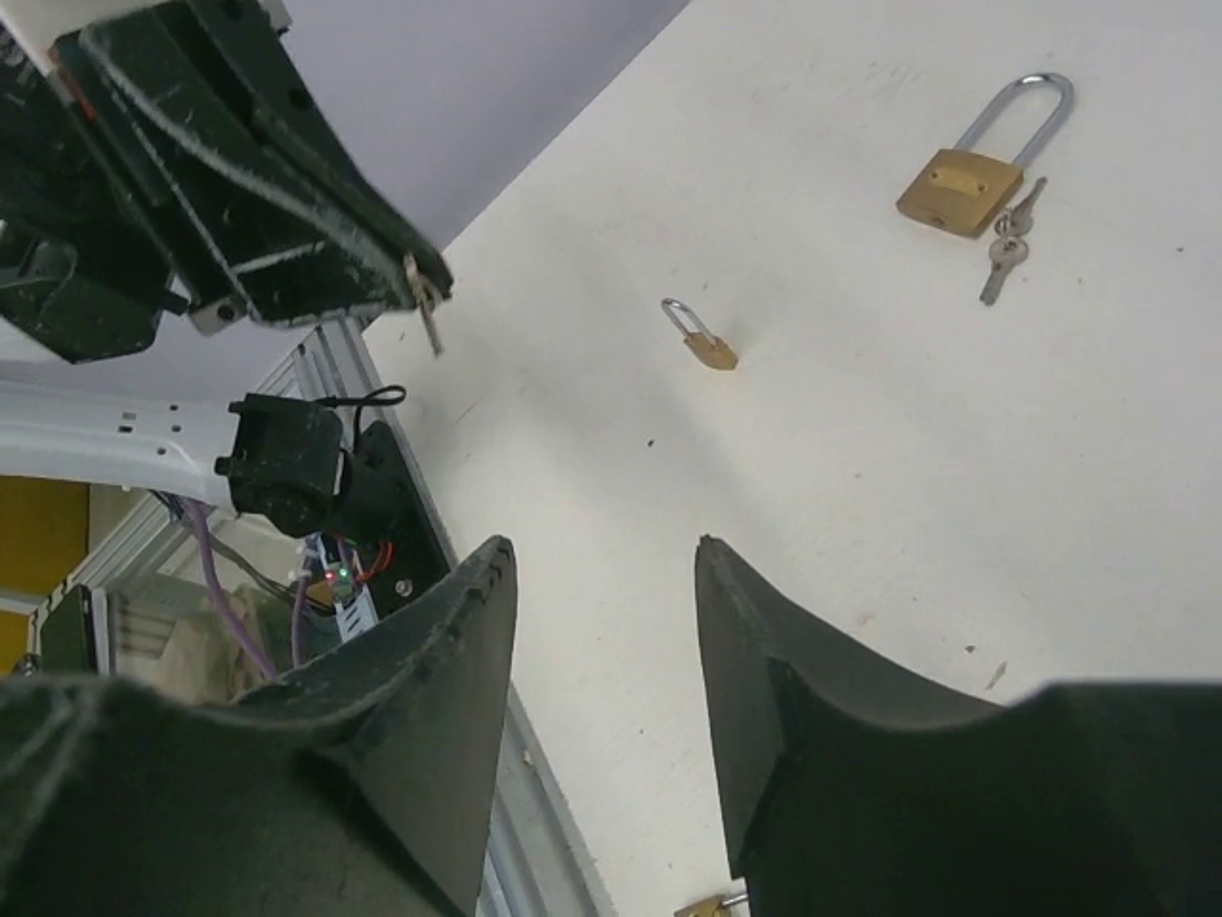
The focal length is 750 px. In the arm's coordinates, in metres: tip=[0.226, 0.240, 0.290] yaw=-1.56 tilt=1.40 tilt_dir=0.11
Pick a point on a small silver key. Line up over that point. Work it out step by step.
Small silver key: at (1007, 253)
Going straight down, the gripper lands at: (908, 730)
Gap right in the image ≈ 0.102 m
Gap up in the image ≈ 0.253 m
Image right, in the arm's axes = (cos(yaw), sin(yaw)) = (cos(-1.56), sin(-1.56)) = (0.011, -1.000)
Image up, in the arm's axes = (-sin(yaw), cos(yaw)) = (1.000, 0.011)
Move = gap right × image right + gap up × image up = 0.102 × (0.011, -1.000) + 0.253 × (1.000, 0.011) = (0.254, -0.099) m
Goal = tip + move = (0.226, 0.240) + (0.254, -0.099) = (0.480, 0.141) m
Length of the move = √(0.254² + (-0.099)²) = 0.273 m
Lined up before moving (within 0.02 m)? 0.273 ≥ 0.02, so no
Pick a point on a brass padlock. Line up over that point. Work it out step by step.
Brass padlock: at (957, 195)
Going straight down, the gripper lands at: (908, 730)
Gap right in the image ≈ 0.086 m
Gap up in the image ≈ 0.296 m
Image right, in the arm's axes = (cos(yaw), sin(yaw)) = (cos(-1.56), sin(-1.56)) = (0.011, -1.000)
Image up, in the arm's axes = (-sin(yaw), cos(yaw)) = (1.000, 0.011)
Move = gap right × image right + gap up × image up = 0.086 × (0.011, -1.000) + 0.296 × (1.000, 0.011) = (0.297, -0.083) m
Goal = tip + move = (0.226, 0.240) + (0.297, -0.083) = (0.523, 0.157) m
Length of the move = √(0.297² + (-0.083)²) = 0.308 m
Lined up before moving (within 0.02 m)? 0.308 ≥ 0.02, so no
